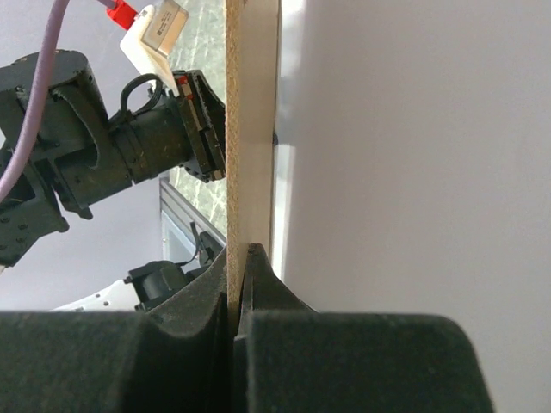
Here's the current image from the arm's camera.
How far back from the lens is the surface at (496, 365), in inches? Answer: Roughly 10.3in
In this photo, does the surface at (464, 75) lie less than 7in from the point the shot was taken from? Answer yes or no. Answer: No
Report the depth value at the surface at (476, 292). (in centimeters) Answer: Roughly 26.3cm
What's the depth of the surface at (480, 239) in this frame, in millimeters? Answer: Roughly 253mm
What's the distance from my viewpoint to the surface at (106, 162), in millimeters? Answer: Roughly 293mm
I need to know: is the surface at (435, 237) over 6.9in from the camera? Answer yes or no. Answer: Yes
